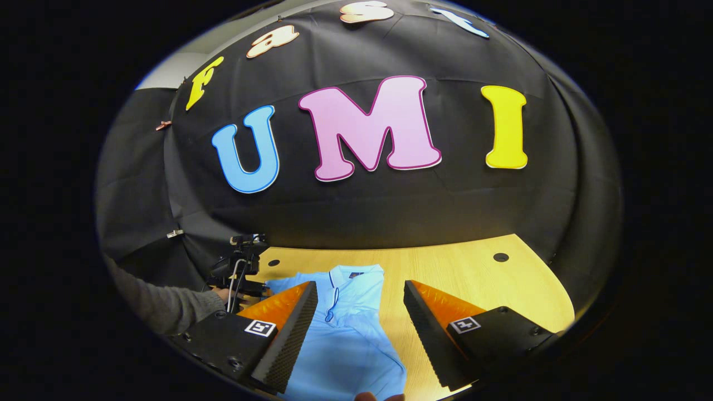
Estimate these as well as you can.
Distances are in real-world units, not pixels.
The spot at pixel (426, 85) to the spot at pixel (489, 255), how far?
23.9 inches.
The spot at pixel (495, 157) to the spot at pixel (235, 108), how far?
35.4 inches.
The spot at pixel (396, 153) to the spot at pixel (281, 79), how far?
18.2 inches.
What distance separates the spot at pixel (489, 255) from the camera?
17.5 inches.
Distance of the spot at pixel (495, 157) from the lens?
15.6 inches.
